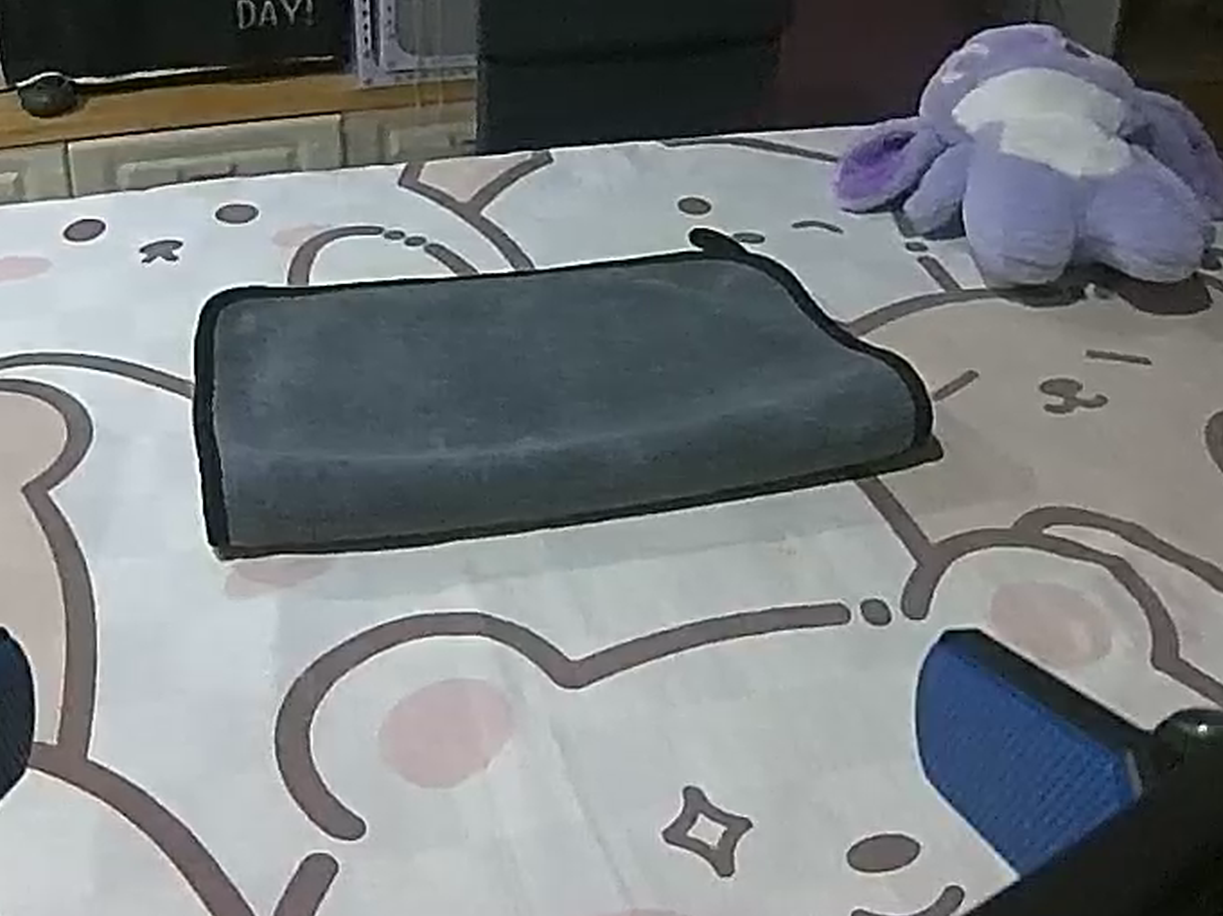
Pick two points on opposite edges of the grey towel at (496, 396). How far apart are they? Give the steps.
Real size ≈ 31.0 cm
Opposite edges: (194, 434), (886, 349)
Apparent size = √((886 − 194)² + (434 − 349)²) = 697 px
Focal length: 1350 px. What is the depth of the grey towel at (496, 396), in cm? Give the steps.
Depth = focal length × real size ÷ apparent size = 1350 × 31.0 ÷ 697 = 60.0 cm
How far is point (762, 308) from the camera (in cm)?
66.1
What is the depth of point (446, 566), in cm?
50.9
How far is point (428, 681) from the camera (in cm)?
45.7
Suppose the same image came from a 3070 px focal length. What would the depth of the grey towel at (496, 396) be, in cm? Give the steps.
Depth = focal length × real size ÷ apparent size = 3070 × 31.0 ÷ 697 = 136.5 cm
